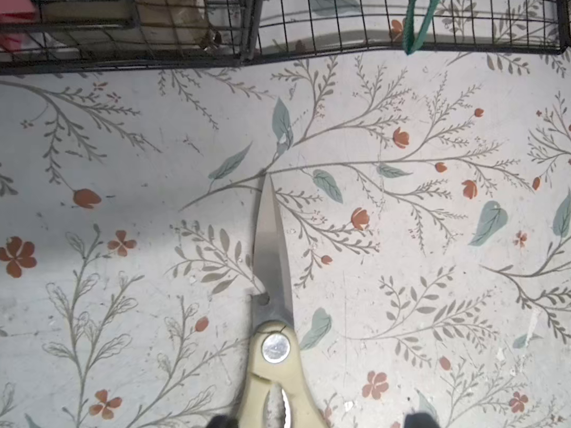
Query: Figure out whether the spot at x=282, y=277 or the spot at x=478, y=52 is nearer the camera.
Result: the spot at x=282, y=277
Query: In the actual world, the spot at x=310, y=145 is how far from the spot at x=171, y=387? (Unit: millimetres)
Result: 143mm
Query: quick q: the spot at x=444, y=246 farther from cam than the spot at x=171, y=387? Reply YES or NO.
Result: YES
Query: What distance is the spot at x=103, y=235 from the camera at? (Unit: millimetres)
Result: 185mm
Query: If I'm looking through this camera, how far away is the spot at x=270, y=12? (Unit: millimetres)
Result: 201mm
